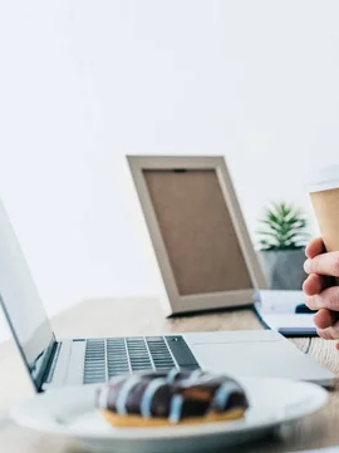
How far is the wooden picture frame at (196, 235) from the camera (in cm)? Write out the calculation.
Opposite edges: (176, 155), (220, 309)
Real size ≈ 34.2 cm
Size in the image = √((220 − 176)² + (309 − 155)²) = 160 px
Focal length ≈ 830 px
Distance from the camera = focal length × real size ÷ size in the image = 830 × 34.2 ÷ 160 = 177.4 cm
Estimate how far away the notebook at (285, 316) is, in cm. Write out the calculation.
Opposite edges: (256, 312), (314, 312)
Real size ≈ 10.8 cm
Size in the image = 314 − 256 = 58 px
Distance from the camera = focal length × real size ÷ size in the image = 830 × 10.8 ÷ 58 = 154.6 cm
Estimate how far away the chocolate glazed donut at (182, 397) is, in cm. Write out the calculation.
Opposite edges: (97, 405), (245, 391)
Real size ≈ 9.7 cm
Size in the image = √((245 − 97)² + (405 − 391)²) = 149 px
Distance from the camera = focal length × real size ÷ size in the image = 830 × 9.7 ÷ 149 = 54.0 cm
